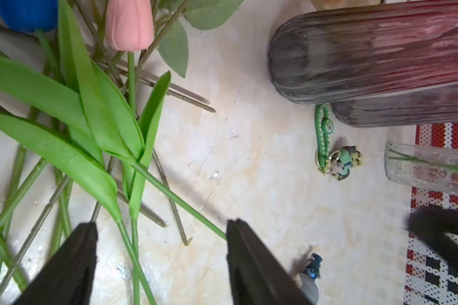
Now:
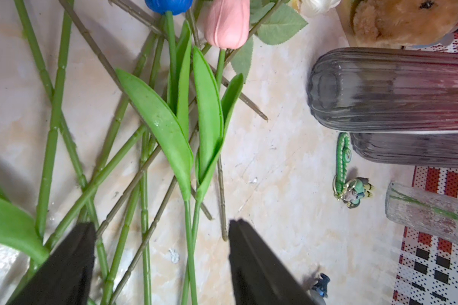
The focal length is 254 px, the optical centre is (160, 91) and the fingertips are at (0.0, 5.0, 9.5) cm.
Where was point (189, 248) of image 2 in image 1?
[134, 262]
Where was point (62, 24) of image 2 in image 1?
out of view
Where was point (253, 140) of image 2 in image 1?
[206, 133]
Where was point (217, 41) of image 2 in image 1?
[117, 46]
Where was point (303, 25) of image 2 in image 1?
[240, 1]
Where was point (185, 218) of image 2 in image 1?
[122, 235]
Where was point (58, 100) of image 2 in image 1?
out of view
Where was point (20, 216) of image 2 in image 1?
out of view
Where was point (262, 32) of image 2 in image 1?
[194, 19]
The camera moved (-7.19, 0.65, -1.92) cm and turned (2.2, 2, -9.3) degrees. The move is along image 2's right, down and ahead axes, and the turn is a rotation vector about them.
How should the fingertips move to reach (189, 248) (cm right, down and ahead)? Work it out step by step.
Same point in image 1: (134, 262)
Lens distortion: small
With the camera's turn undone = (134, 262) rotated by (-2.2, -2, 9.3) degrees = (95, 270)
Disparity in x = 95 - 189 = -94 px
Pixels from centre = 95 - 160 = -65 px
Depth = (focal length × move right - pixels from centre × move ahead) / disparity = (254 × (-7.19) - (-65) × (-1.92)) / (-94) = (-1826.26 - 124.8) / (-94) = -1951.06 / (-94) = 20.8 cm
Right of the camera ≈ 2.4 cm
Down from the camera ≈ 12.0 cm
Offset = (right, down, depth) - fingertips = (2.4, 12.0, 20.8) - (0.0, 5.0, 9.5) = (2.4, 7.0, 11.3) cm
If I closed now, would that point be between the fingertips? no
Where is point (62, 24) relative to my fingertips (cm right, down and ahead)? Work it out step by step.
Same point in image 1: out of view, so can't triangulate
Depth by eye ≈ 16.5 cm
Right of the camera ≈ -6.4 cm
Down from the camera ≈ -4.1 cm
Offset = (right, down, depth) - fingertips = (-6.4, -4.1, 16.5) - (0.0, 5.0, 9.5) = (-6.4, -9.1, 7.0) cm
If I closed now, would that point be between the fingertips? no
